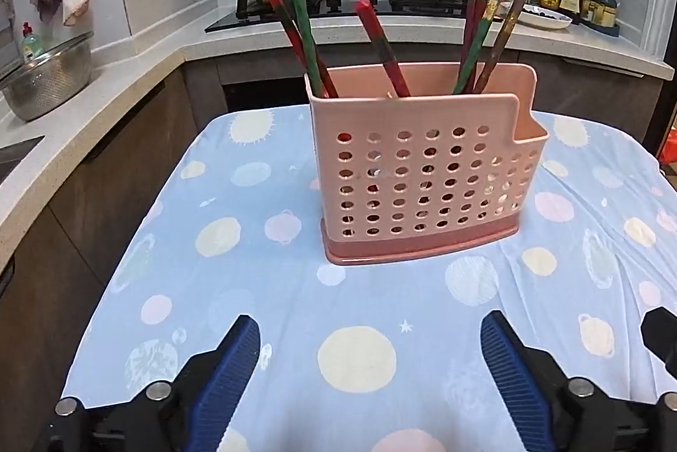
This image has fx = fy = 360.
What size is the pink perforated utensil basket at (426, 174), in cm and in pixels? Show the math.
True size: about 15.9 cm
Edges: (423, 62), (441, 253)
Size in the image = sqrt((441 - 423)^2 + (253 - 62)^2) = 192 px
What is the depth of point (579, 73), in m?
0.739
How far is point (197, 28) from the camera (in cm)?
83.0
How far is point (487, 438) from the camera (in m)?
0.189
